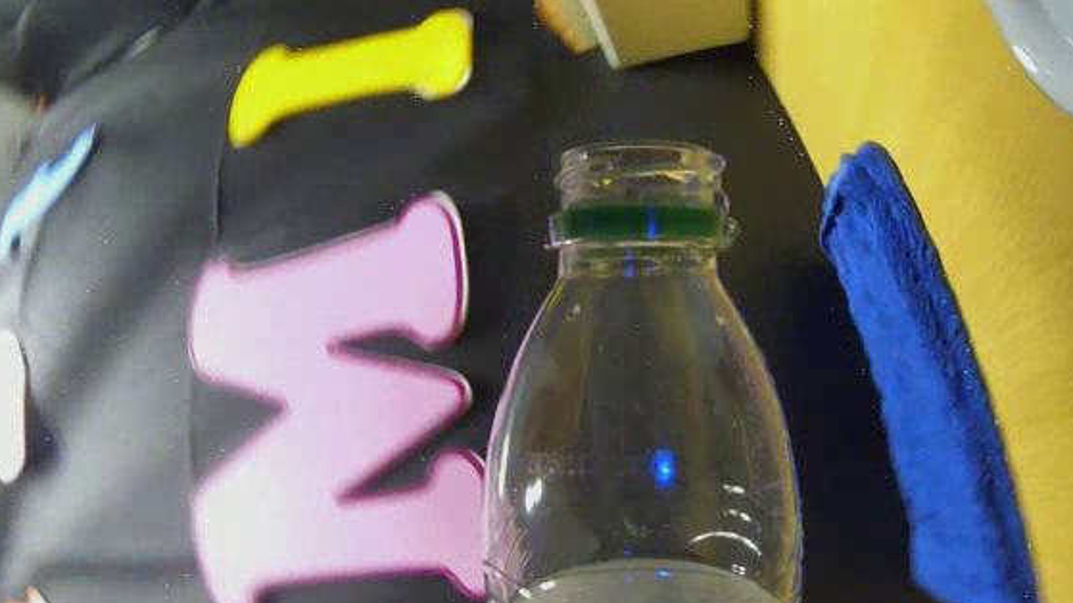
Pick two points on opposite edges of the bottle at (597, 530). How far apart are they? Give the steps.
Actual span ~ 5.6 cm
Opposite edges: (486, 530), (799, 530)
Span in pixels = 799 - 486 = 313 px
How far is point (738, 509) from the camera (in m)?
0.099
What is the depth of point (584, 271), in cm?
10.2
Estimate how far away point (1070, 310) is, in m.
0.184
